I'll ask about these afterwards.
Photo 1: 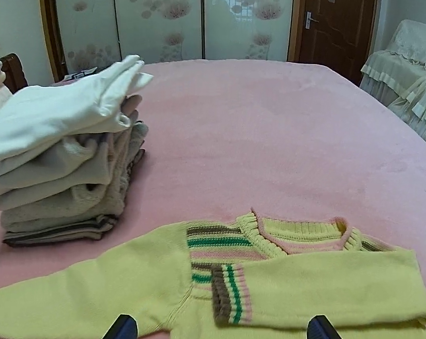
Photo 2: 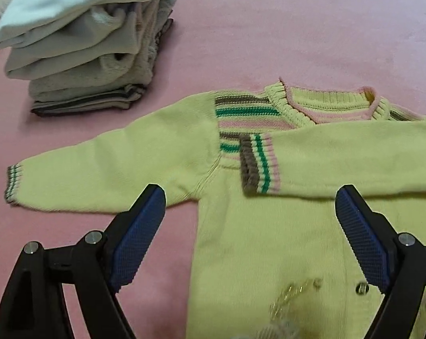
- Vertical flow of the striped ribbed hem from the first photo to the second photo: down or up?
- up
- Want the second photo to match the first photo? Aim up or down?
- up
